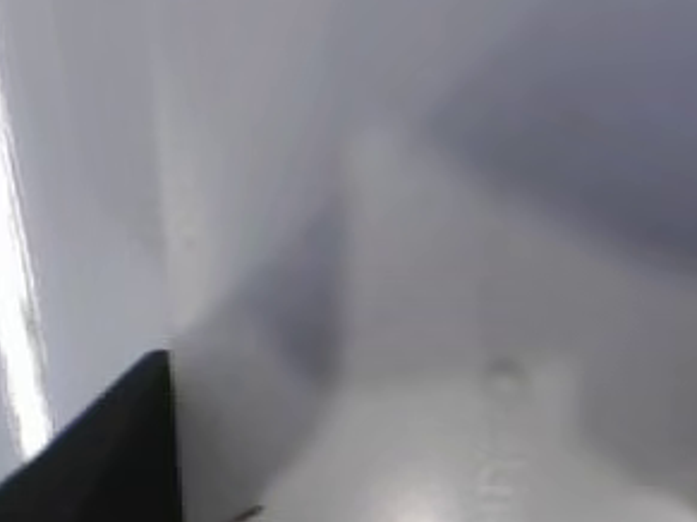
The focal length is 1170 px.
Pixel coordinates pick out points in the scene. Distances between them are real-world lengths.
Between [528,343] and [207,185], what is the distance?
0.031m

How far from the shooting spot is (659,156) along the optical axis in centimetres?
9.6

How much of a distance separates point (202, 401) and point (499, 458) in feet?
0.089

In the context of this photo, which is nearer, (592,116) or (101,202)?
(592,116)

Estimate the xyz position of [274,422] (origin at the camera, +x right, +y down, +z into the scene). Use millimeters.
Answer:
(-6, 14, 109)

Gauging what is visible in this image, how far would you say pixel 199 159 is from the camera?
0.102 meters

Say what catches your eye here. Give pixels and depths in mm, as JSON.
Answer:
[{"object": "eraser", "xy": [508, 240], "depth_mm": 99}]

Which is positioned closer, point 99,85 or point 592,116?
point 592,116

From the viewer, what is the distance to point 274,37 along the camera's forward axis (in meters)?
0.097

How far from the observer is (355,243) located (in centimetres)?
10.1

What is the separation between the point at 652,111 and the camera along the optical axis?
0.094 meters

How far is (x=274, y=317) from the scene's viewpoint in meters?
0.105

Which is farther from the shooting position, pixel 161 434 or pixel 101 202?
pixel 101 202

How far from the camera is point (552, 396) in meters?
0.104

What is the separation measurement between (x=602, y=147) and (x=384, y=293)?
23 millimetres

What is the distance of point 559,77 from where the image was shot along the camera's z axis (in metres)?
0.095

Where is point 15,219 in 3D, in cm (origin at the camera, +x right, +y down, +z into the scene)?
(-5.2, -0.7, 19.5)
